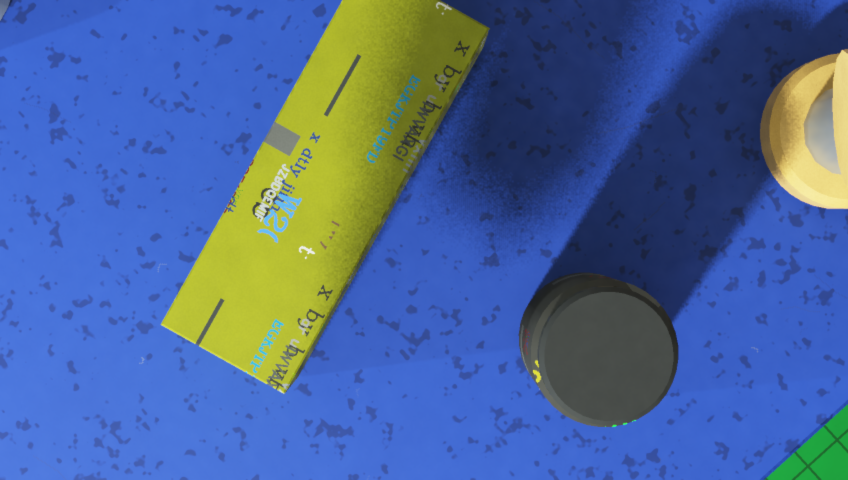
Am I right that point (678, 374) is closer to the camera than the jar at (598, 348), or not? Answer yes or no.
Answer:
No.
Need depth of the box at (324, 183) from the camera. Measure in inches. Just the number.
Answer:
35
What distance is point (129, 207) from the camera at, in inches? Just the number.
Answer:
39
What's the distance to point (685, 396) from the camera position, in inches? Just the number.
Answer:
39
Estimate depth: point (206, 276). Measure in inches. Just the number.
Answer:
35
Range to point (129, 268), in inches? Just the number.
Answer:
39
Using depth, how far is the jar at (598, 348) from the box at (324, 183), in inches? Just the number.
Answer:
5
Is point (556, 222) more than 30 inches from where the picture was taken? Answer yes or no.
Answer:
Yes.
